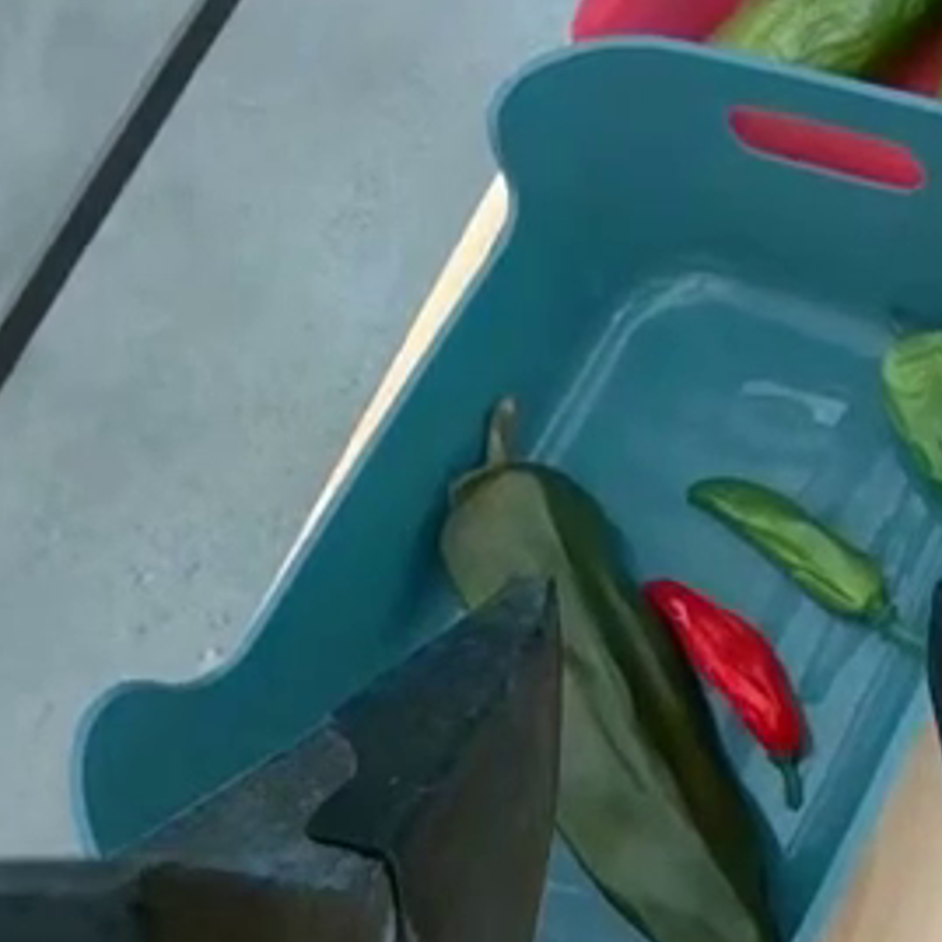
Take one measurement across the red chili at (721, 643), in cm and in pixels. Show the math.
Physical size ≈ 5.0 cm
Opposite edges: (678, 581), (803, 758)
Size in the image = sqrt((803 - 678)^2 + (758 - 581)^2) = 217 px
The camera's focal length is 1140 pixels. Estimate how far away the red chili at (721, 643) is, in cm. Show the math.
Depth = focal length * physical size / size in the image = 1140 * 5.0 / 217 = 26.3 cm
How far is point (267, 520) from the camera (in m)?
1.33
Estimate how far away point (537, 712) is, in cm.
9.0
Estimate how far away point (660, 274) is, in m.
0.31
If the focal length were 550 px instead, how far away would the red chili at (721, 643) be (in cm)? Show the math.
Depth = focal length * physical size / size in the image = 550 * 5.0 / 217 = 12.7 cm
